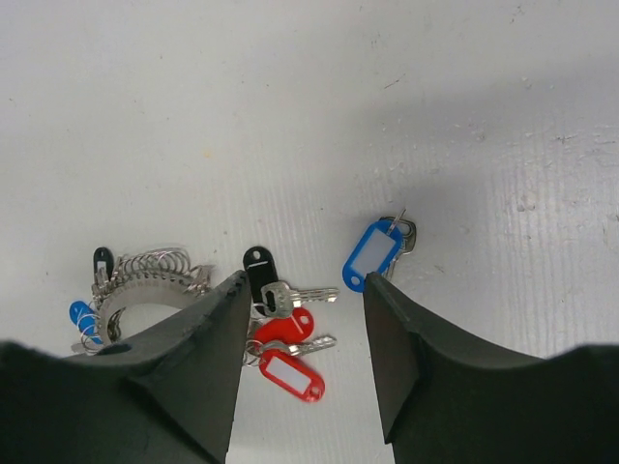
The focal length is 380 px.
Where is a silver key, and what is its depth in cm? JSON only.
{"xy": [288, 299], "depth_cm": 25.0}
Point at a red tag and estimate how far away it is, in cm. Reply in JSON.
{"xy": [280, 367], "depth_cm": 25.8}
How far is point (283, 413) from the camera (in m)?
0.27
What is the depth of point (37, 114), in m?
0.32
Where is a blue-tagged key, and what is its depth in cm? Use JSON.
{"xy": [377, 248], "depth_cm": 22.2}
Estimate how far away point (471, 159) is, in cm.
19.9
